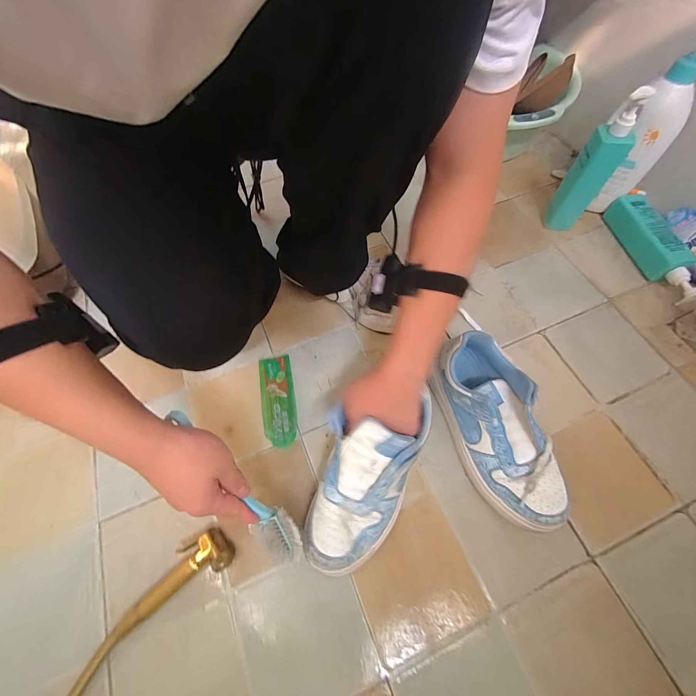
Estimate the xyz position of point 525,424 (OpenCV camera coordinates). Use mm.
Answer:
(240, 104, 409)

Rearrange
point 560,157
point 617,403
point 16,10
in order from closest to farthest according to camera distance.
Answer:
1. point 16,10
2. point 617,403
3. point 560,157

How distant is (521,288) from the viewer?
0.59m

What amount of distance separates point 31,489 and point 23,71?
1.770ft

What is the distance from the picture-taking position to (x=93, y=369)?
25.7 centimetres

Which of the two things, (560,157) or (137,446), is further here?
(560,157)

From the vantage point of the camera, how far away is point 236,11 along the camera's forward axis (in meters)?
0.16

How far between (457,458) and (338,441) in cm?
19.8

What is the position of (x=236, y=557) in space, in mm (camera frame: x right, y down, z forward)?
(-150, 281, 406)

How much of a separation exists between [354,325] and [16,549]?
1.898ft

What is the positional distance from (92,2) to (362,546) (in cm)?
48.8

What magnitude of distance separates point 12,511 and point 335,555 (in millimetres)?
476

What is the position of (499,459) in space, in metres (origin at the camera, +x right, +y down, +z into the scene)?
(0.198, 0.145, 0.396)

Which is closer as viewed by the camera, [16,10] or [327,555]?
[16,10]

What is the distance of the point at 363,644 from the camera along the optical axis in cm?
37.0

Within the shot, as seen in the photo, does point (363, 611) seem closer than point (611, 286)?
Yes

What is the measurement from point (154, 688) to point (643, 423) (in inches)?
29.39

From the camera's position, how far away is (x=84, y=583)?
39.8 cm

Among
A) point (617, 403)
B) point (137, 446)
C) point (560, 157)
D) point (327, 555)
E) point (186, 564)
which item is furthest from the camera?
point (560, 157)

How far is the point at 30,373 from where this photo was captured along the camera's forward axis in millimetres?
224

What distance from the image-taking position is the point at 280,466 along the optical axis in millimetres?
455

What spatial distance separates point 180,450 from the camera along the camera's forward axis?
28.1 cm

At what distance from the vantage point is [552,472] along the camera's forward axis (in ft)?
1.29
